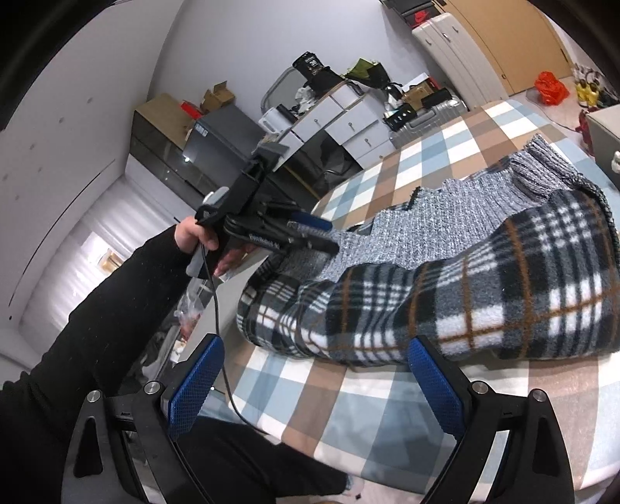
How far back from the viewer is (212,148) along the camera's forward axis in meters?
1.68

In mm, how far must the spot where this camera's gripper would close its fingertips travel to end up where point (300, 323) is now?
98

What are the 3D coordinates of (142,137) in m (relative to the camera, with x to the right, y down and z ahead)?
(-1.949, -1.443, 1.805)

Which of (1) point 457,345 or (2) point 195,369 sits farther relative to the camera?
(1) point 457,345

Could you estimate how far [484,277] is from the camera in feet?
0.35

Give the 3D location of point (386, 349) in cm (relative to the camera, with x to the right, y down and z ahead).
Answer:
(4.7, 5.6, 15.3)

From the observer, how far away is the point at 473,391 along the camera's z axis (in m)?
0.06

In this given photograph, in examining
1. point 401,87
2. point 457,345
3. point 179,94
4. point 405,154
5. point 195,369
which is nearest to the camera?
point 195,369

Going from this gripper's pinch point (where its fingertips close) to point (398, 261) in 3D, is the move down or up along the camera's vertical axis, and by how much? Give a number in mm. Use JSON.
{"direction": "up", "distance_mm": 41}

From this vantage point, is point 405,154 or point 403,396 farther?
point 405,154

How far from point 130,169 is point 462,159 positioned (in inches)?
140.09

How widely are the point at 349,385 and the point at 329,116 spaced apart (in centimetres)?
150.2

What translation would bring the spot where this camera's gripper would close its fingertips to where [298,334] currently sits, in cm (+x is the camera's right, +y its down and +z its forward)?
(-2.1, 2.8, 9.7)

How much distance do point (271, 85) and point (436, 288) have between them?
6.860 ft

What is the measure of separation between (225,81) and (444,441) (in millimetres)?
2465

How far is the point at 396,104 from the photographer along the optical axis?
100.0cm

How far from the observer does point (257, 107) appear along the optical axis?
1706mm

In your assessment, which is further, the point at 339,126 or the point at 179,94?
the point at 179,94

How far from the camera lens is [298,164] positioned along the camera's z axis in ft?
6.06

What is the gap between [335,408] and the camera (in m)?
0.21

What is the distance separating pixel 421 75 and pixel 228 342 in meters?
1.68

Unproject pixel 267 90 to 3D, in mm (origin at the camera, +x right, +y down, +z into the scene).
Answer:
(-408, -1417, 1499)

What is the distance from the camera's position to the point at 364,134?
4.266 ft

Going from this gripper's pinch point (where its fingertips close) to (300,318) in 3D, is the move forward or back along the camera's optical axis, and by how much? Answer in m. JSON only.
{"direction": "forward", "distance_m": 0.095}

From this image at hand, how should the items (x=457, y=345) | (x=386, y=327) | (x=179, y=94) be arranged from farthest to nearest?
(x=179, y=94) → (x=386, y=327) → (x=457, y=345)

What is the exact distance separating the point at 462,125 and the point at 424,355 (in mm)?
486

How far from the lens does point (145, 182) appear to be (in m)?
2.38
